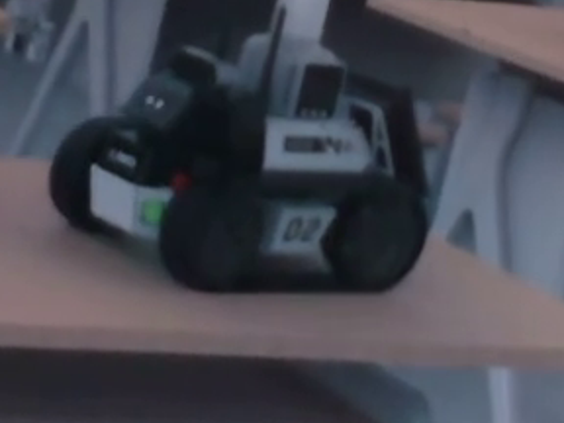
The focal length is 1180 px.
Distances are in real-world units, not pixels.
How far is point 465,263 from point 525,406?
2.5 cm

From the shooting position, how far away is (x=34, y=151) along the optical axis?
0.21 meters

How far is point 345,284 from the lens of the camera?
195 millimetres

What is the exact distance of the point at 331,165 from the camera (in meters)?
0.20

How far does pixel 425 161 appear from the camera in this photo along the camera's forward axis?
0.641 feet

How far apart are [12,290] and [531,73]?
0.311ft

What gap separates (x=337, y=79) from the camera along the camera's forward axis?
20.0 cm

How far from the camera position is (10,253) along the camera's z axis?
207 mm

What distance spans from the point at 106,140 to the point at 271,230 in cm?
3.3

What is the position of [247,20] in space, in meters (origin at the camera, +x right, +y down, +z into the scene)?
(-0.006, -0.033, 0.204)

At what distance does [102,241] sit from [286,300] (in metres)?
0.03

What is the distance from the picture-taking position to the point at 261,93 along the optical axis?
0.20m

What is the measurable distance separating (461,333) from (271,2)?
0.213 ft

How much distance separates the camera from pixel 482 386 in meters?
0.19

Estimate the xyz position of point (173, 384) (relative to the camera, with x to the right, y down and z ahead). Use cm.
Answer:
(-1.8, 2.9, 19.8)

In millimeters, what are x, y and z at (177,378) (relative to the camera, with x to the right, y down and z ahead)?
(-17, 28, 198)

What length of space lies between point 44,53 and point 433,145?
70 mm

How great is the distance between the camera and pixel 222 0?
206mm
